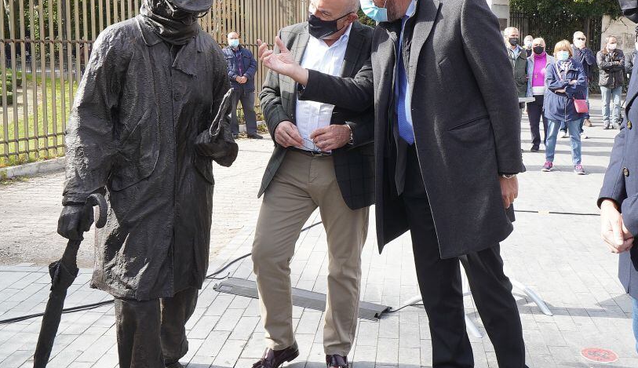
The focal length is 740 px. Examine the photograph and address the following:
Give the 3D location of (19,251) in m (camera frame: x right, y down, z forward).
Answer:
(-2.51, 0.56, 6.42)

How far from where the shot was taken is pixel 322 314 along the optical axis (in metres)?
4.79

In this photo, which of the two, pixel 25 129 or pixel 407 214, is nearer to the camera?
pixel 407 214

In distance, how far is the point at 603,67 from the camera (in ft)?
54.3

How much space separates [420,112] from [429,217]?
0.51 metres

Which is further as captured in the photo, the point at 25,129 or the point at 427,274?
the point at 25,129

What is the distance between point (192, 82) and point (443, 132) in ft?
3.75

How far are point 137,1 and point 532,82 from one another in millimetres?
6769

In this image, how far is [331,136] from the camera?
3.63 metres

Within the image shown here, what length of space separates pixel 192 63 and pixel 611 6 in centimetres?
2536

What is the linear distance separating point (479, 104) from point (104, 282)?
1.79 m

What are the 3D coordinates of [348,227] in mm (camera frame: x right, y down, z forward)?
(155, 228, 3869)

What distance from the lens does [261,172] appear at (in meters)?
10.4

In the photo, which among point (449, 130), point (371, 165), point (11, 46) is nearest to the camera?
point (449, 130)

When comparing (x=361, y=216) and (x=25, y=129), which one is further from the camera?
(x=25, y=129)

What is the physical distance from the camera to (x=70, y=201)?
306 cm

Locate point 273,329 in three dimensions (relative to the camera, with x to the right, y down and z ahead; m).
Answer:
(-0.23, 0.74, 3.85)

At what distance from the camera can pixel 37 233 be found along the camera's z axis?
23.0ft

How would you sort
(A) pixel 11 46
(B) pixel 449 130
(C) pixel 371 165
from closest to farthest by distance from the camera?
(B) pixel 449 130 → (C) pixel 371 165 → (A) pixel 11 46

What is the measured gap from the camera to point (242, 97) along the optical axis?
13.7m

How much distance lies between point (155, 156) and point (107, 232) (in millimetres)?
388

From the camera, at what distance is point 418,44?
3250 mm

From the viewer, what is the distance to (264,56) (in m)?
3.38
